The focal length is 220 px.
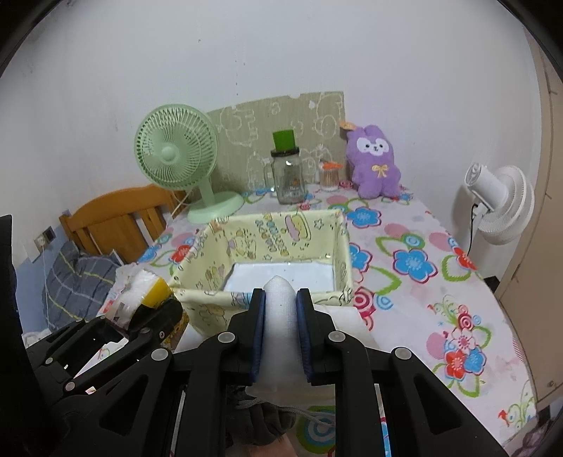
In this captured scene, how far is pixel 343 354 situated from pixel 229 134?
26.09 inches

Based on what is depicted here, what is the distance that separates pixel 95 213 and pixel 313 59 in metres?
1.081

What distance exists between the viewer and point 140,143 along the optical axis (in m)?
0.395

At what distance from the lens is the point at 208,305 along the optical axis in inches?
8.00

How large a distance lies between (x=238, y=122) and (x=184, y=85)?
226mm

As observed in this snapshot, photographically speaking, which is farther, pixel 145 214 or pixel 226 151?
pixel 145 214

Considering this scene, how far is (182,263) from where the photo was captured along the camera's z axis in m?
0.246

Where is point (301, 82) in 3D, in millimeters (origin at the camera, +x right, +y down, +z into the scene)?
(59, -446, 487)

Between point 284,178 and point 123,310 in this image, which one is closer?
point 123,310

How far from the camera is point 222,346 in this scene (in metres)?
0.071

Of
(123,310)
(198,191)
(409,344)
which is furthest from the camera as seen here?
(198,191)

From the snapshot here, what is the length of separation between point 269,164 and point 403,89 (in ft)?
1.626

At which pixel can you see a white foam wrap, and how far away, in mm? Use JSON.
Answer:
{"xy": [280, 313], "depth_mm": 108}

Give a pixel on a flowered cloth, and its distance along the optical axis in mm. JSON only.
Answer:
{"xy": [415, 267], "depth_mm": 298}

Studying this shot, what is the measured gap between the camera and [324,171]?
55.3cm

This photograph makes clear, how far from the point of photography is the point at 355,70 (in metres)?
0.446

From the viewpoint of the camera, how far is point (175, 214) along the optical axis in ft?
2.336

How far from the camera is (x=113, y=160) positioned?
2.064 feet

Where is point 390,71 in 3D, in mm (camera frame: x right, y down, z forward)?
(325, -497, 426)
